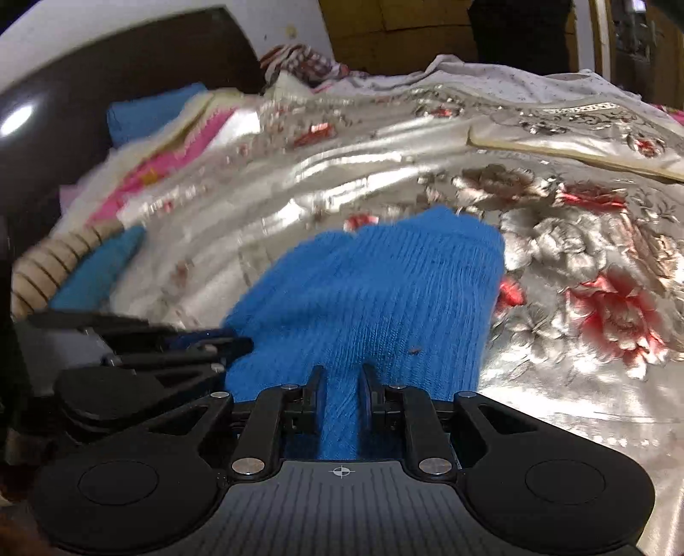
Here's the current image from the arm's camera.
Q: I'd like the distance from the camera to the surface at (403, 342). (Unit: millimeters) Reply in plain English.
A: The surface at (403, 342) lies at roughly 141 millimeters from the camera.
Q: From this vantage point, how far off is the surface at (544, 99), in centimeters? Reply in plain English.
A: The surface at (544, 99) is at a depth of 54.8 centimeters.
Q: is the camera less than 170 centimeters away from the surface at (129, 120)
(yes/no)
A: yes
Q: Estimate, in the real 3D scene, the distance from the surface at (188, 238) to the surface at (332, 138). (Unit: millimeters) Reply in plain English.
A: Straight-line distance, the surface at (188, 238) to the surface at (332, 138): 342 millimeters.
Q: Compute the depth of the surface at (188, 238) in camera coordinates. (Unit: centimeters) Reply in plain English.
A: The depth of the surface at (188, 238) is 39.3 centimeters.
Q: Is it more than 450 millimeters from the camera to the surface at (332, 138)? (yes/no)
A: yes
